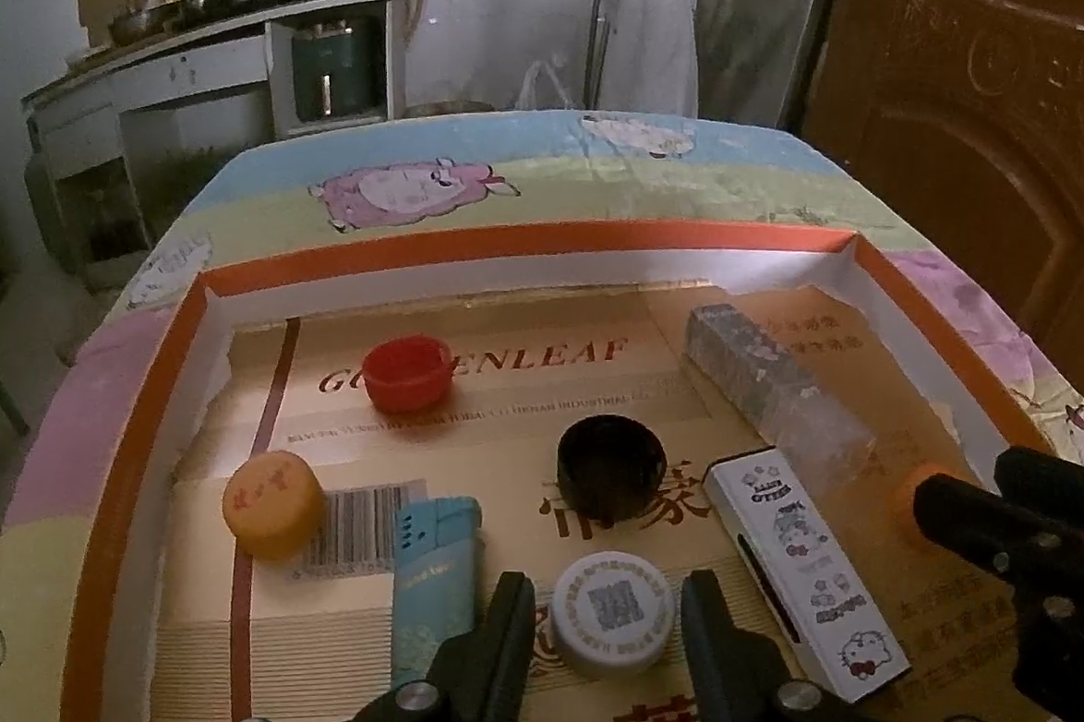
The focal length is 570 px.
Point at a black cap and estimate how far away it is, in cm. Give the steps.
Pixel: (612, 463)
Edges: (591, 522), (626, 416)
Size in the image = sqrt((626 - 591)^2 + (522 - 416)^2) = 112 px
Actual size: about 3.2 cm
Distance from the camera = focal length * actual size / size in the image = 570 * 3.2 / 112 = 16.3 cm
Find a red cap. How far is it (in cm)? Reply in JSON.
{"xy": [409, 374], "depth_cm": 17.6}
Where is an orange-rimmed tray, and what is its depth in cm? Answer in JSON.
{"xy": [195, 314], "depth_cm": 16.8}
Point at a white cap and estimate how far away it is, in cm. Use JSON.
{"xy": [612, 614], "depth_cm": 12.5}
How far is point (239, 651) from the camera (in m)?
0.11
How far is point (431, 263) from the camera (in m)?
0.20
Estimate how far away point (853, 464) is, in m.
0.16
